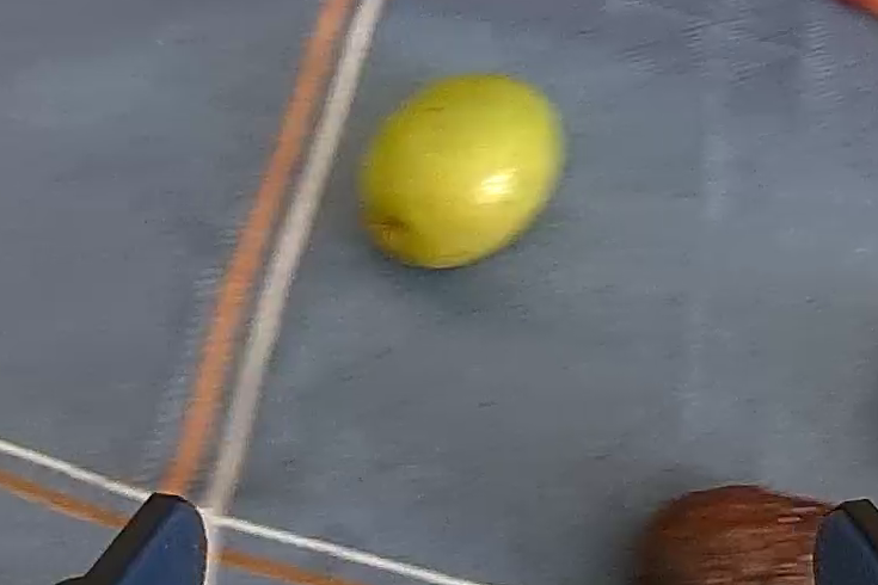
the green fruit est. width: 48 mm
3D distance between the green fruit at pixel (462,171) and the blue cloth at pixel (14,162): 129 mm
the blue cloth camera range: 170 mm
